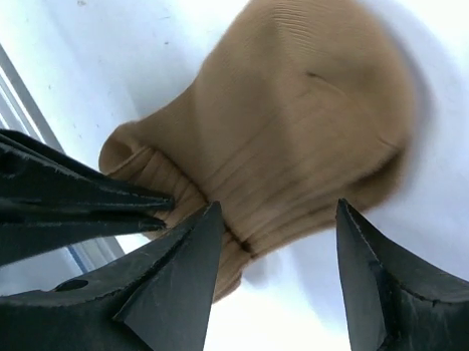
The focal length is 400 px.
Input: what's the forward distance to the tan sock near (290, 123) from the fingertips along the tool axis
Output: 1.0 in
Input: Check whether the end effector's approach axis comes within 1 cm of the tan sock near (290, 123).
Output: no
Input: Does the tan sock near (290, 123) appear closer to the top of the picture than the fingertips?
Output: yes
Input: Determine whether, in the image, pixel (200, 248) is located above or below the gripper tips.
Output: below
